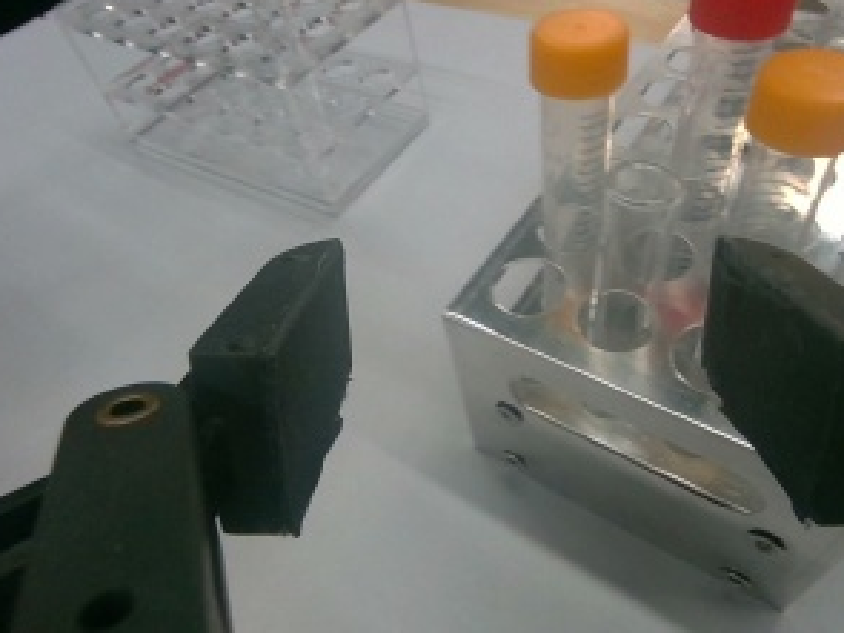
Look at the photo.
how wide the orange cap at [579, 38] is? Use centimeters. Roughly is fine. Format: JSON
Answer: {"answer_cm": 2}
